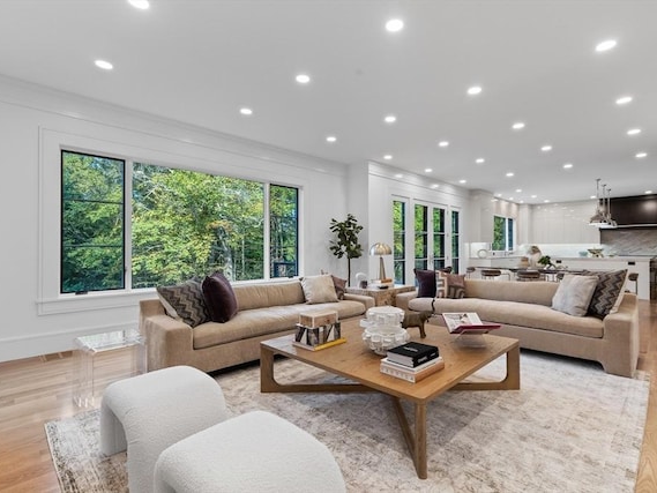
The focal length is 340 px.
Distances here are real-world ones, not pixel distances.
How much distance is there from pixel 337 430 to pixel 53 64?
4.07 metres

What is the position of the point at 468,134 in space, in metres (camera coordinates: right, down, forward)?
(2.10, -1.68, 5.05)

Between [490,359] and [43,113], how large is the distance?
4971 mm

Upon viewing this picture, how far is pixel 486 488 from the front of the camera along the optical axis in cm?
162

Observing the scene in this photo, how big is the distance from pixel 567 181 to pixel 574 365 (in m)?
6.93

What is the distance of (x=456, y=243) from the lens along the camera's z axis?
9.34 meters

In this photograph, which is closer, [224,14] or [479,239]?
[224,14]

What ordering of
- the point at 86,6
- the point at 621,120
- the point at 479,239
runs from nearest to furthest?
the point at 86,6, the point at 621,120, the point at 479,239

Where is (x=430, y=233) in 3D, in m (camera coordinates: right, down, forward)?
(2.52, -0.31, 8.33)

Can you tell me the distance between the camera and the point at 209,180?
17.6ft

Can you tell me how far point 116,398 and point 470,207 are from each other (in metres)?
9.67

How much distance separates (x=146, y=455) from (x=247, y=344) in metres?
1.79

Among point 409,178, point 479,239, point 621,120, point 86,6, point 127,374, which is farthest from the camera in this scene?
point 479,239

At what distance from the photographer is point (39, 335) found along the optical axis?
150 inches

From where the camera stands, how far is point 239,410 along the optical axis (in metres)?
2.50

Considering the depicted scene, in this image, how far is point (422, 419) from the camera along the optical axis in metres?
1.72

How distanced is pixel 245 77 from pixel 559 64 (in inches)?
117

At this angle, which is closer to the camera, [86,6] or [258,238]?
[86,6]

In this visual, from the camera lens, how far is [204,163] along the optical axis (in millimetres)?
5072

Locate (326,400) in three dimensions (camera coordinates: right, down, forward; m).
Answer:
(-0.01, 1.18, 2.63)

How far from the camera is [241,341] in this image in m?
3.32

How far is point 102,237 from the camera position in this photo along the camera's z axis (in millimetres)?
4353

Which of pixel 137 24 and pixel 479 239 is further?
pixel 479 239
